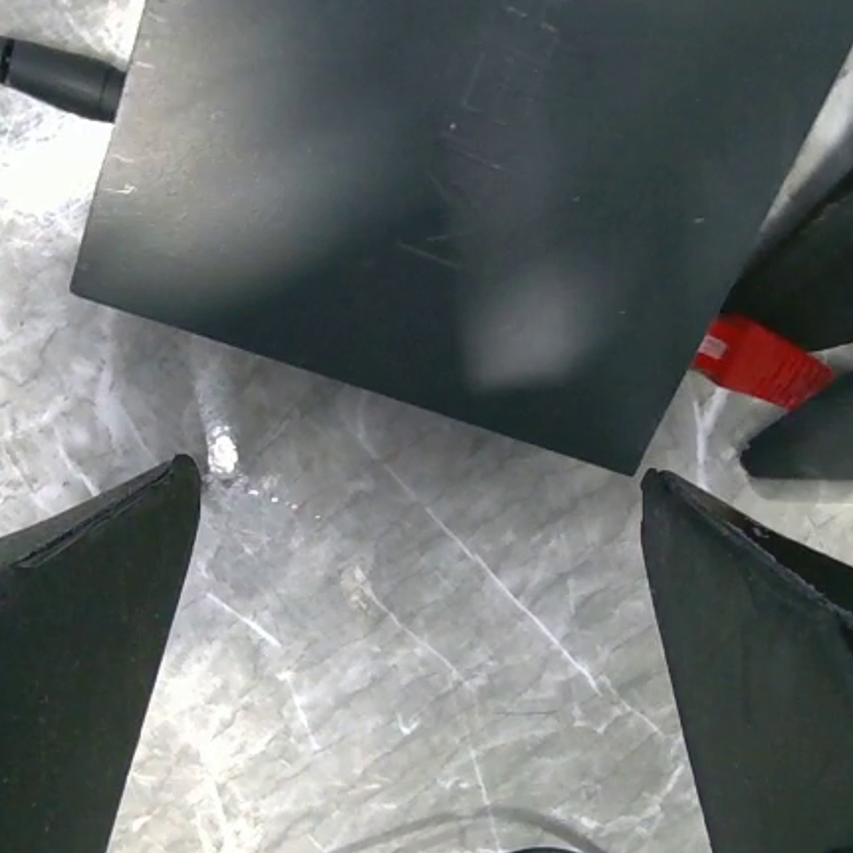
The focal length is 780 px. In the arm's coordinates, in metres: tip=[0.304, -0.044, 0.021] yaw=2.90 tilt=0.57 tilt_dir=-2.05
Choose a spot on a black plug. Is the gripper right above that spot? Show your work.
Black plug: at (78, 84)
Where the gripper would land: (410, 455)
Offset right in the image ≈ -0.055 m
Offset up in the image ≈ 0.071 m
Image right, in the arm's axes = (cos(yaw), sin(yaw)) = (cos(2.90), sin(2.90)) = (-0.971, 0.239)
Image up, in the arm's axes = (-sin(yaw), cos(yaw)) = (-0.239, -0.971)
Move = offset right · image right + offset up · image up = -0.055 · (-0.971, 0.239) + 0.071 · (-0.239, -0.971) = (0.036, -0.082) m
Target = tip + move = (0.304, -0.044) + (0.036, -0.082) = (0.340, -0.126) m
Distance to move = √(0.036² + (-0.082)²) = 0.090 m
Lined up (within 0.02 m)? 0.090 ≥ 0.02, so no
